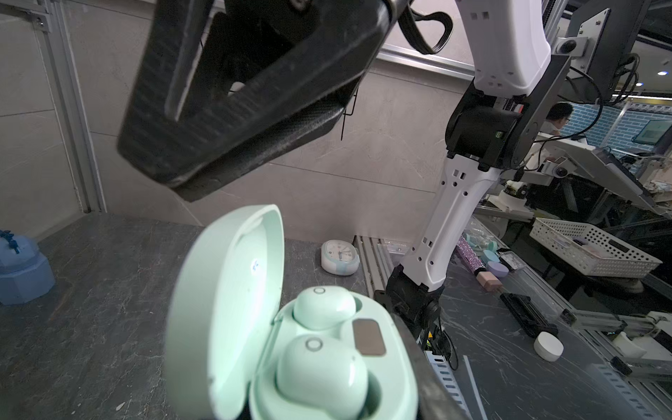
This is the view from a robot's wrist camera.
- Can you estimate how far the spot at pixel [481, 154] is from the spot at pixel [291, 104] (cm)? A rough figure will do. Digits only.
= 31
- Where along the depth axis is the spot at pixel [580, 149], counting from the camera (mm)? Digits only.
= 533
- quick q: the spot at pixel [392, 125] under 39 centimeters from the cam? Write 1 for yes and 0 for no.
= 0
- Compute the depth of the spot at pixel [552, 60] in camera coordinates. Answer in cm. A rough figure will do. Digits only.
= 26
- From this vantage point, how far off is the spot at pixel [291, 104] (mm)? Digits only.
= 68
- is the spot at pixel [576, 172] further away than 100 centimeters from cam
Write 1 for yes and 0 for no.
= 0
